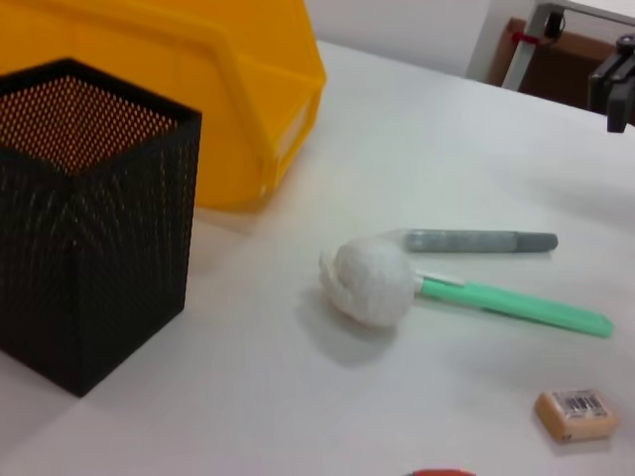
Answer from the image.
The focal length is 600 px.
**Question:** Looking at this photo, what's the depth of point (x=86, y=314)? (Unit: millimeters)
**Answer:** 226 mm

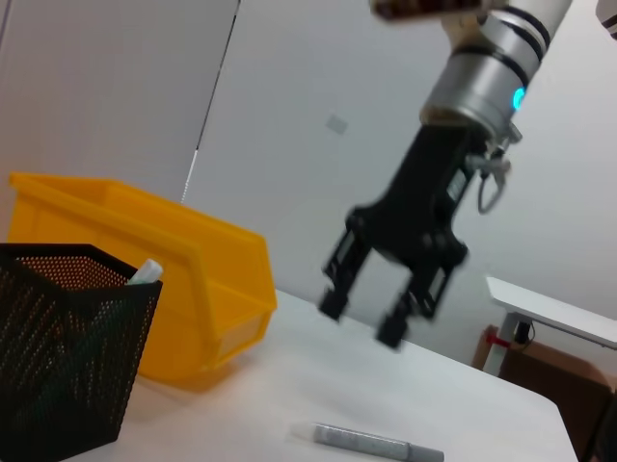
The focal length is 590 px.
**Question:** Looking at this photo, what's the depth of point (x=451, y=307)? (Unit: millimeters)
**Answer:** 2536 mm

